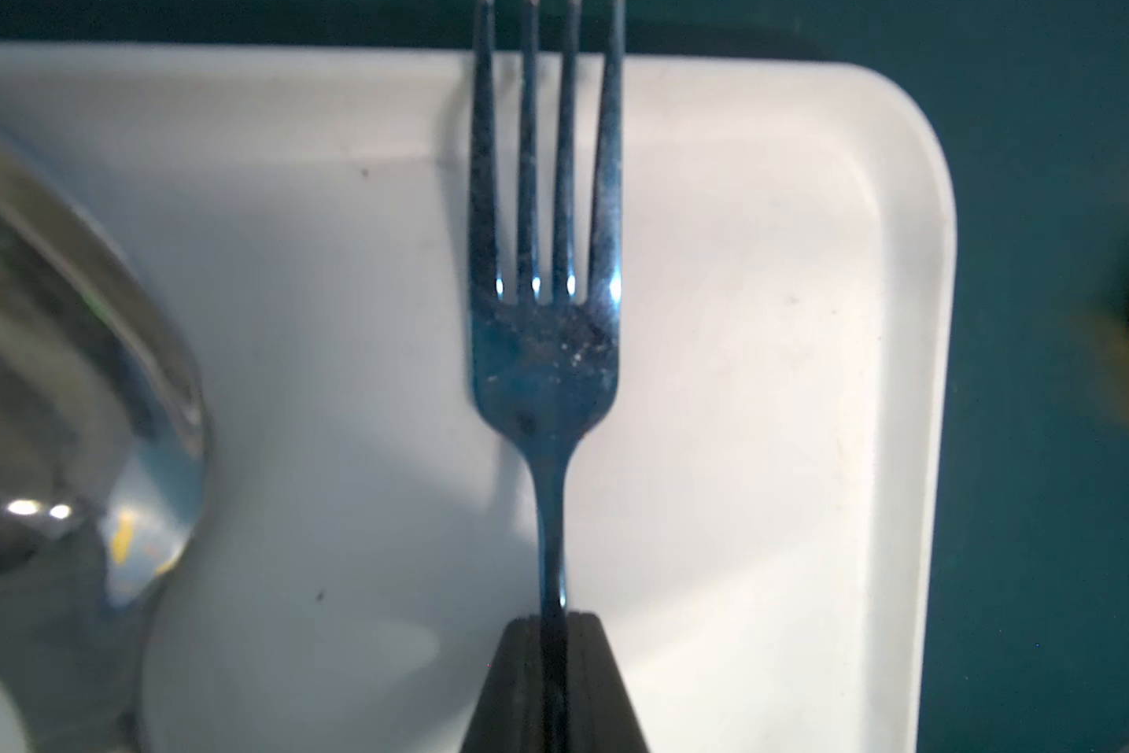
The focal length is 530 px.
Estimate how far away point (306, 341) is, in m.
0.075
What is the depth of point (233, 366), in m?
0.072
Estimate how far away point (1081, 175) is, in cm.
15.0
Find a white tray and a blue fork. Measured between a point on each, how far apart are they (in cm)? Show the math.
White tray: at (270, 174), depth: about 7.1 cm
Blue fork: at (543, 345), depth: about 8.3 cm
Difference across the image: about 4.3 cm
Depth difference = 8.3 - 7.1 = 1.2 cm
Distance = sqrt(difference across the image^2 + depth difference^2) = sqrt(4.3^2 + 1.2^2) = 4.5 cm
